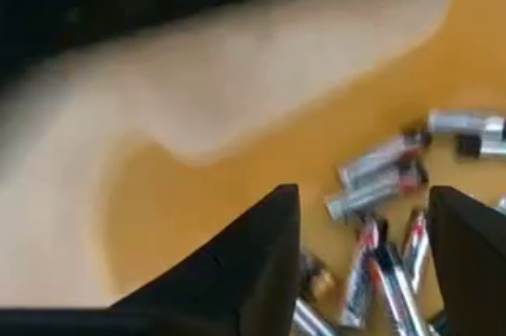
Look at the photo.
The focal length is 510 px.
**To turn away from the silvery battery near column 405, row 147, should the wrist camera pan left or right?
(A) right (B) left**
B

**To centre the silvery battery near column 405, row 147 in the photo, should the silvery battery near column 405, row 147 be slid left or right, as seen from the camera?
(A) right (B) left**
B

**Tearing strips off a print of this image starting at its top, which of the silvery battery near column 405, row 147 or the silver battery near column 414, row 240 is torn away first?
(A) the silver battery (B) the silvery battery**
B

